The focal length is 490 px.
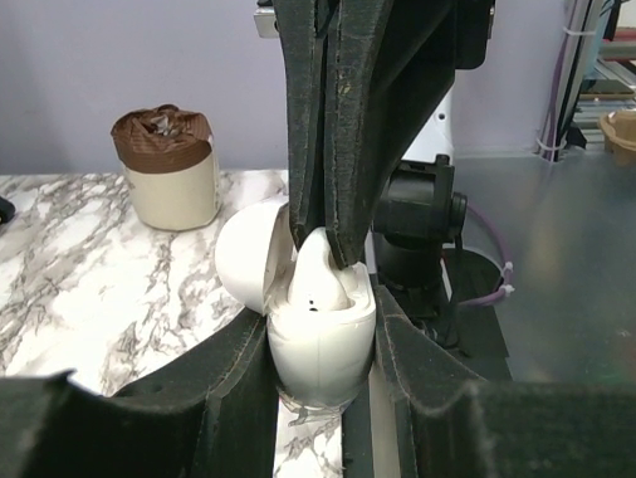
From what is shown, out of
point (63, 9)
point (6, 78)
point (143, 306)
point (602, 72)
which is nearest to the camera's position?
point (143, 306)

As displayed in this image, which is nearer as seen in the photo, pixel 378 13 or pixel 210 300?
pixel 378 13

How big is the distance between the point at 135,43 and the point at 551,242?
1.977 ft

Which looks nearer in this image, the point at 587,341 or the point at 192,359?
the point at 192,359

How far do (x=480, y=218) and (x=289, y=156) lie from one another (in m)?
0.542

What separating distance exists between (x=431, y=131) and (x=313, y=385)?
35.6cm

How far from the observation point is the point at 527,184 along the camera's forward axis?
67.5cm

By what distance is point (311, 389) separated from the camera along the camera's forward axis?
0.362 ft

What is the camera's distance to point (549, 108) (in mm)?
698

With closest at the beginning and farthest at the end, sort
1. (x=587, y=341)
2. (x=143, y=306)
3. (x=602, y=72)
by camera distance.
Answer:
(x=587, y=341), (x=143, y=306), (x=602, y=72)

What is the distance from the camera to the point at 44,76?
0.711 meters

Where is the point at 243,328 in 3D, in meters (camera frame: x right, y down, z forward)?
(-0.016, 0.020, 0.109)

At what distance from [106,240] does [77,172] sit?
0.250 meters

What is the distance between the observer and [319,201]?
116mm

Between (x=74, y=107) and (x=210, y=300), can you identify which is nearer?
(x=210, y=300)

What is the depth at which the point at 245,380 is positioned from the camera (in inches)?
3.44

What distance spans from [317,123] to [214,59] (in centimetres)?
63.7

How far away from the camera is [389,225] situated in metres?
0.444

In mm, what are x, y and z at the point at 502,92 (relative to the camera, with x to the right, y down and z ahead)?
(270, -215, 703)

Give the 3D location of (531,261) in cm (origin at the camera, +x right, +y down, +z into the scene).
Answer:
(24.4, 2.5, 54.9)

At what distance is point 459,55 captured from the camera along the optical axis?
6.07 inches

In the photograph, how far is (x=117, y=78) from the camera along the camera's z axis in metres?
0.711

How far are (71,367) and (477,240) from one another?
0.453 m
